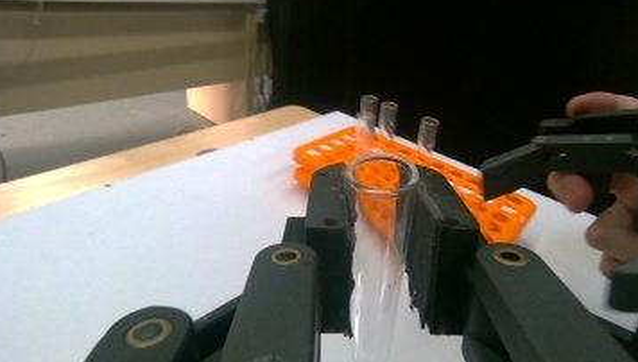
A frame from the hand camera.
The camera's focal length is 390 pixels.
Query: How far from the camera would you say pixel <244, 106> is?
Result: 77.6 inches
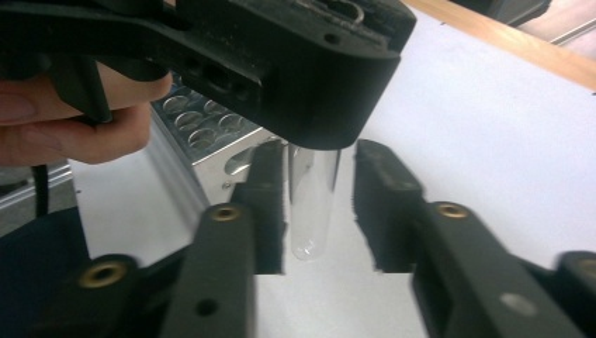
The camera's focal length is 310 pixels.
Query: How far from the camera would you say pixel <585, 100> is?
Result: 12.6 inches
